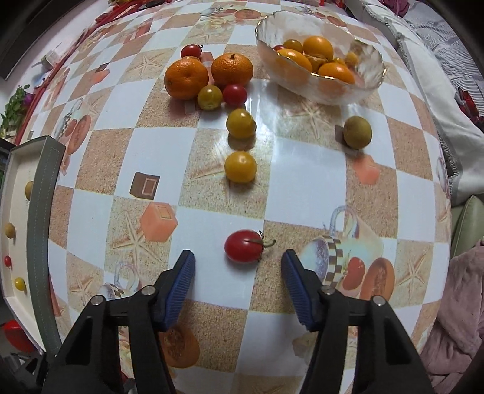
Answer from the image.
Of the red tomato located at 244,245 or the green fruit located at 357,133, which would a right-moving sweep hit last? the green fruit
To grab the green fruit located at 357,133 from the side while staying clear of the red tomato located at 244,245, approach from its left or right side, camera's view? right
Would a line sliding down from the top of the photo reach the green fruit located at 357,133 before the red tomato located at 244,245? yes
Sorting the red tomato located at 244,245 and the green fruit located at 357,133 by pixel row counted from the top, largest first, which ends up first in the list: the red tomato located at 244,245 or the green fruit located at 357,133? the red tomato
